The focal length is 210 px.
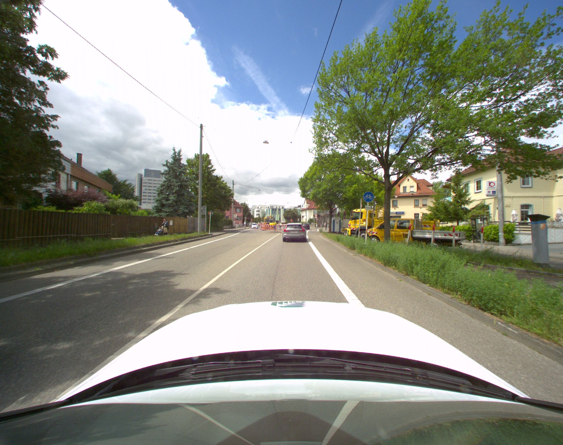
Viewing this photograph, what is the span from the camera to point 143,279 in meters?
5.82

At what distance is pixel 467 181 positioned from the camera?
79.2ft

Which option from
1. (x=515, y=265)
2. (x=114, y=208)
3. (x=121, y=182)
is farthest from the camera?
(x=121, y=182)

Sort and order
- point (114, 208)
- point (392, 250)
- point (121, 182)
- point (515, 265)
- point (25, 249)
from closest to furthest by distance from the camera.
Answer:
point (25, 249)
point (392, 250)
point (515, 265)
point (114, 208)
point (121, 182)

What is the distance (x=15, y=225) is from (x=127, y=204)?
24.4 m

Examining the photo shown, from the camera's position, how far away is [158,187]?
2719 cm

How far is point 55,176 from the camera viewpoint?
33.1ft

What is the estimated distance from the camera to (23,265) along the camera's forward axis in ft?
7.97

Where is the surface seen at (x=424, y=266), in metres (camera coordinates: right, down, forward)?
(3.27, 1.06, 4.94)

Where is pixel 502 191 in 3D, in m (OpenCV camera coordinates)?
(16.71, -2.27, 16.19)

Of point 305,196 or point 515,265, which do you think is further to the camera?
point 305,196

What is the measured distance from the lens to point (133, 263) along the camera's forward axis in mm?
8026

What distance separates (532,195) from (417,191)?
25338 mm

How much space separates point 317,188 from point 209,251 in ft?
59.6

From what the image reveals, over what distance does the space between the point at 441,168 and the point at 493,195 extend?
42.1 ft

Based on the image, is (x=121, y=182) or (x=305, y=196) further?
(x=121, y=182)

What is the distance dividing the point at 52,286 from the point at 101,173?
38511mm

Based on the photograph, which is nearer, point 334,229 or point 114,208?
point 114,208

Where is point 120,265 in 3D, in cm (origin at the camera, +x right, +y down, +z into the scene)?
(-606, 159, 773)

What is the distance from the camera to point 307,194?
28360 millimetres

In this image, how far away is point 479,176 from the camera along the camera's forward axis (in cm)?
2235

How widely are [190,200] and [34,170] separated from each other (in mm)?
20101

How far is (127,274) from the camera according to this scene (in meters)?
6.39
